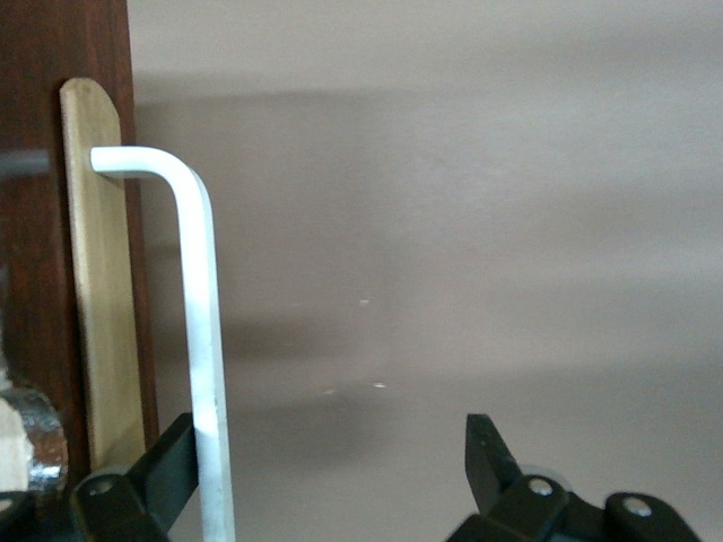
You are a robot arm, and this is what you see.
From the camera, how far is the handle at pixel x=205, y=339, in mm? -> 131 millimeters
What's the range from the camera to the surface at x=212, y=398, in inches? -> 5.2 inches
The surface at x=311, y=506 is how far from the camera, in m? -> 0.282 meters
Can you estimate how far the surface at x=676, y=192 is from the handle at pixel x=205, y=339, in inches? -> 11.7 inches
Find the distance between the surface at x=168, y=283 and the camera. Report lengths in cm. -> 27.4 centimeters
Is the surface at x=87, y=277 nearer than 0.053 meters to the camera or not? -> no
